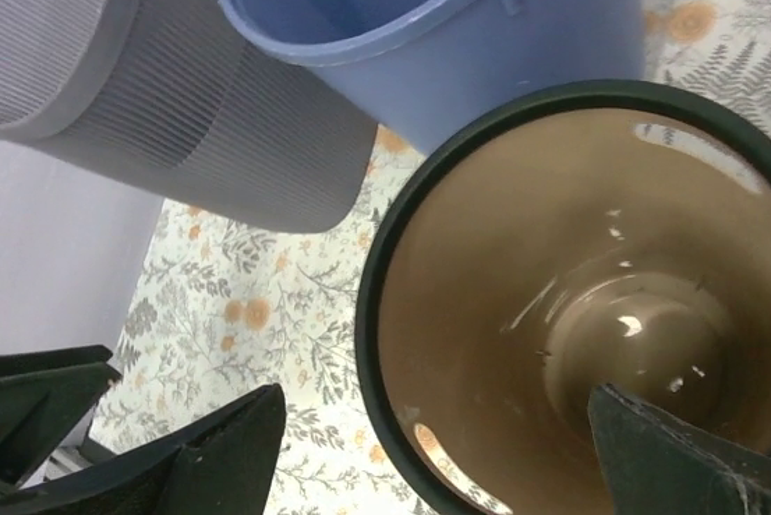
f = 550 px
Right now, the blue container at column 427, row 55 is 19.7 cm from the gripper tips.
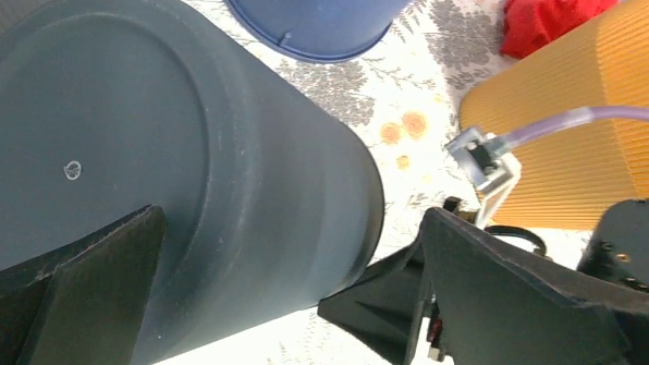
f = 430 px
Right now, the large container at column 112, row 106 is 7.8 cm from the gripper tips.
